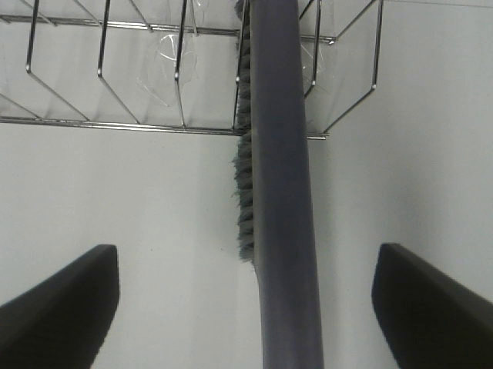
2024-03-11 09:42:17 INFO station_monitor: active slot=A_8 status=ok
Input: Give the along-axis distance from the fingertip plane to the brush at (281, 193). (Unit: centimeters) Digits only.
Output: 8.0
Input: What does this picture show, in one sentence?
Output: A dark-handled brush with grey bristles lies on a white surface, partly over a metal wire rack, with two blurry dark gripper fingers at the bottom corners.
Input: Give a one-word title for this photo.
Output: Brush
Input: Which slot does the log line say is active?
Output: A_8
